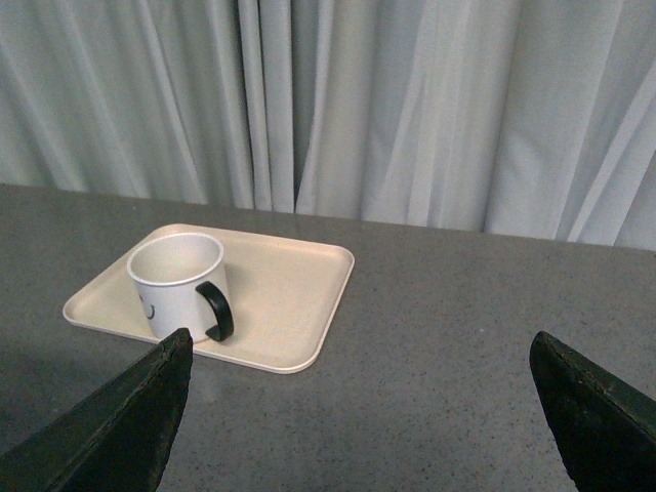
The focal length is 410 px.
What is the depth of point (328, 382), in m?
0.385
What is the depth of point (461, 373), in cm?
39.2
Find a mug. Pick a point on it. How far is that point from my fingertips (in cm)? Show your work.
Where the fingertips would meet: at (360, 342), depth ≈ 10.0 cm
Mug: at (176, 271), depth ≈ 45.8 cm
Forward = object depth - fingertip depth = 45.8 - 10.0 = 35.8 cm
Right of the fingertips ≈ -17.8 cm
Down from the fingertips ≈ 0.0 cm
Straight-line distance = √(forward² + right² + down²) = √(35.8² + (-17.8)² + 0.0²) = 40.0 cm
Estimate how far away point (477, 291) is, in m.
0.501
